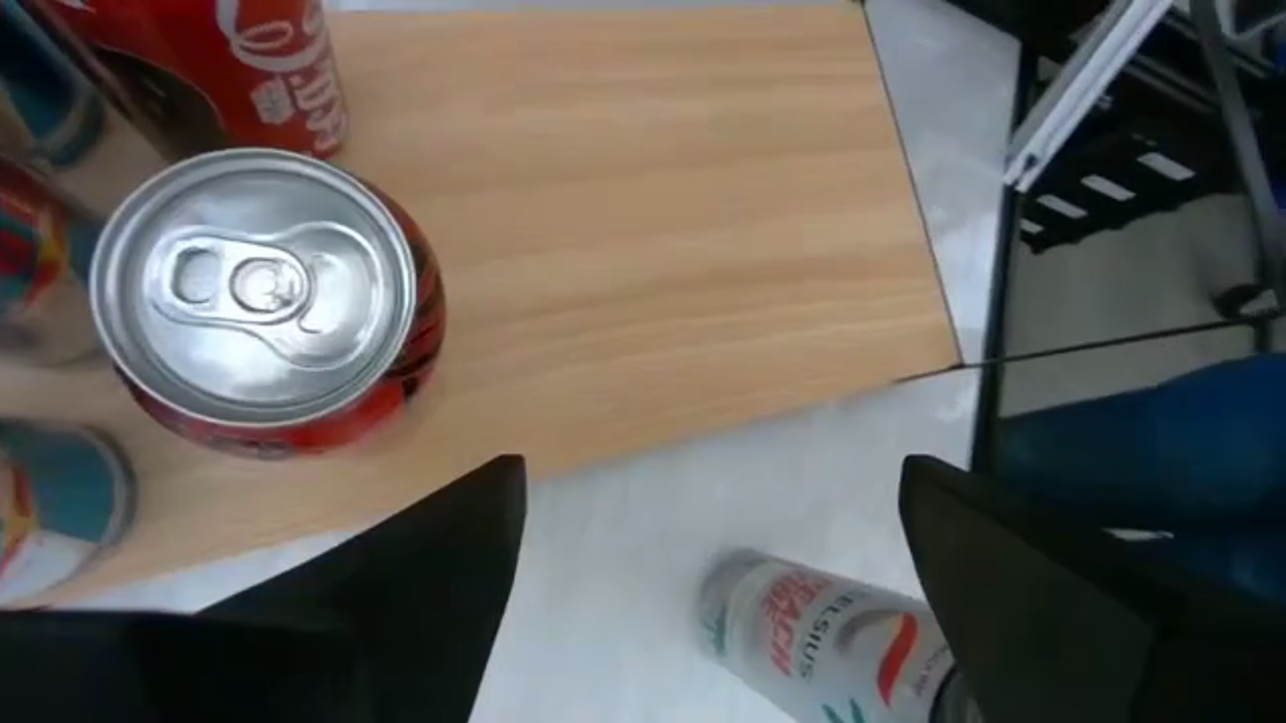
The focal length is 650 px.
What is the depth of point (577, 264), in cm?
26.6
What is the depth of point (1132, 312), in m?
1.487
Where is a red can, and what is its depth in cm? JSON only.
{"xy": [211, 69], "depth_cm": 15.7}
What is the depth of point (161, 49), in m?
0.146
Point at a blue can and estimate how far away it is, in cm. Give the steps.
Position in the image: (65, 464)
Endpoints: (67, 426), (67, 577)
Apparent size = 577 - 426 = 151 px
Physical size ≈ 4.3 cm
Distance = focal length · physical size / apparent size = 650 · 4.3 / 151 = 18.5 cm
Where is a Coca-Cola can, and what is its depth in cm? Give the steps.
Position in the image: (266, 280)
Endpoints: (267, 149), (267, 456)
Apparent size = 456 - 149 = 307 px
Physical size ≈ 5.8 cm
Distance = focal length · physical size / apparent size = 650 · 5.8 / 307 = 12.3 cm
